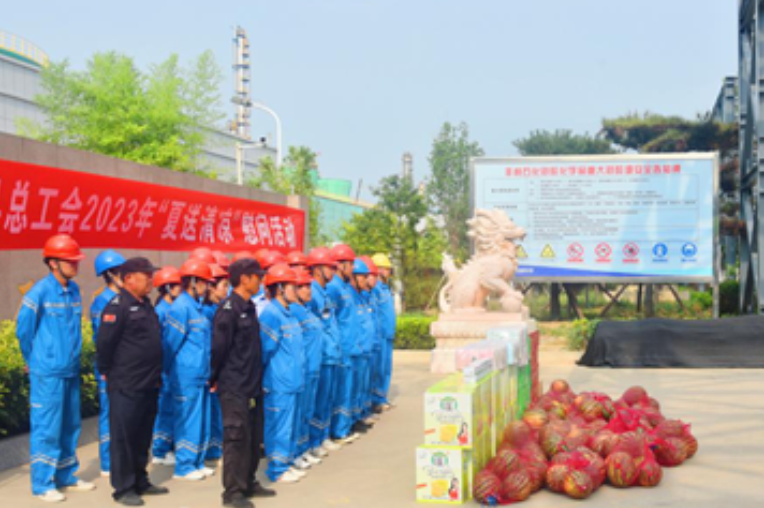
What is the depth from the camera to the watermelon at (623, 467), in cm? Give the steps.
Edges: (621, 450), (621, 488)
True size across the view: about 25.9 cm
Apparent size = 488 - 450 = 38 px
Focal length: about 870 px
Depth = focal length * true size / apparent size = 870 * 25.9 / 38 = 593.0 cm
